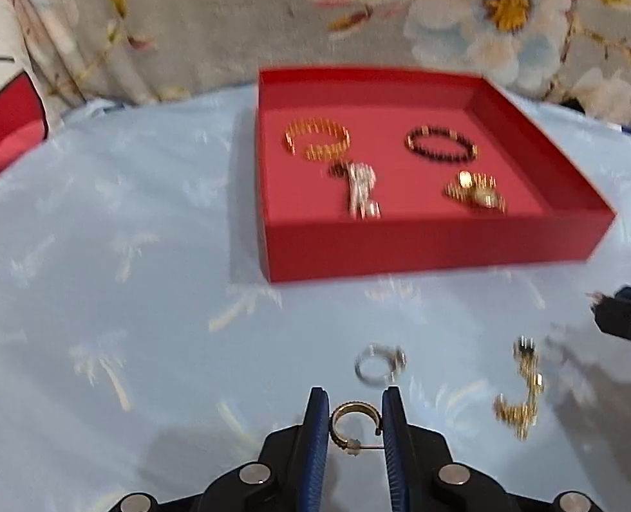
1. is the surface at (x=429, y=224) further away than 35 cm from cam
No
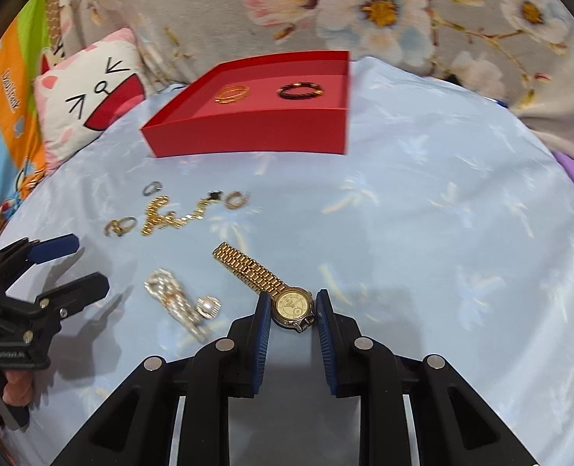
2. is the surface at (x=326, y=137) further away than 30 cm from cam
No
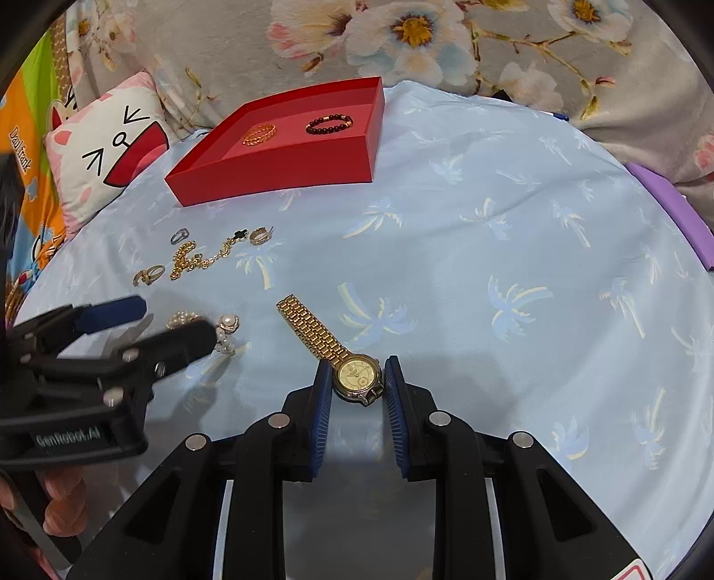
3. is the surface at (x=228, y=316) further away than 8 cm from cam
Yes
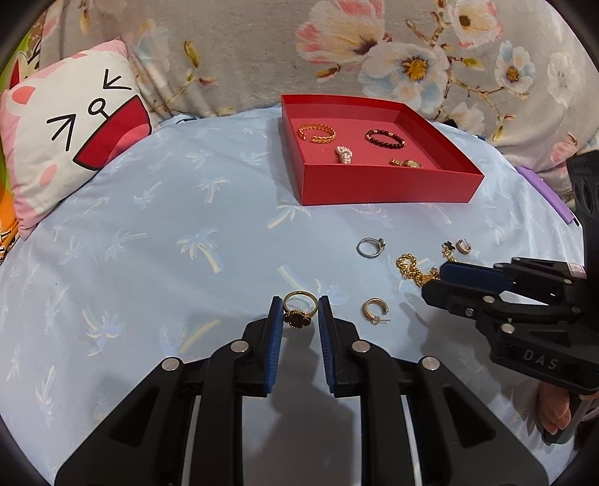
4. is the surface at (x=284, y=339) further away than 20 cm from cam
No
